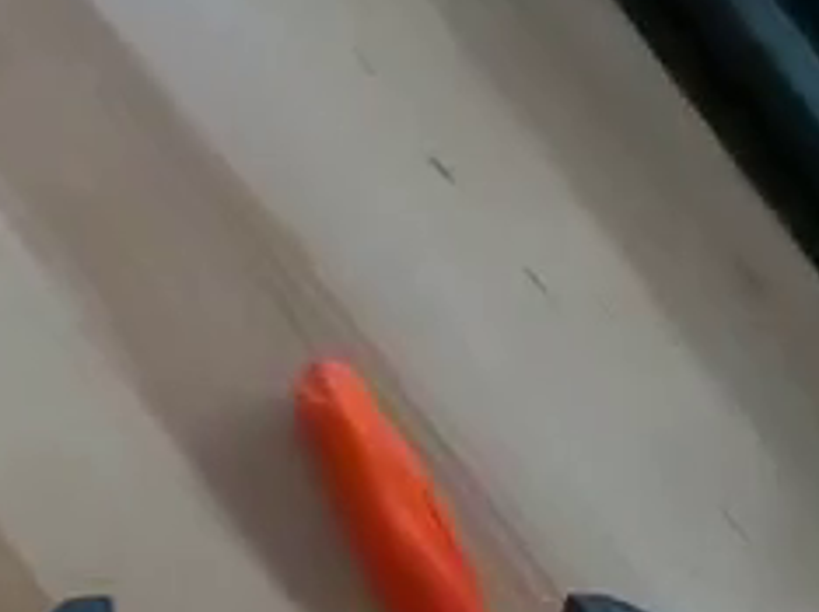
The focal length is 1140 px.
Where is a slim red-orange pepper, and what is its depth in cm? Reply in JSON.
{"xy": [390, 512], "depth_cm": 15.8}
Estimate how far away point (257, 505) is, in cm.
16.4
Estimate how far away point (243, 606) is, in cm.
16.3
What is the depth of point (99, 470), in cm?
16.2
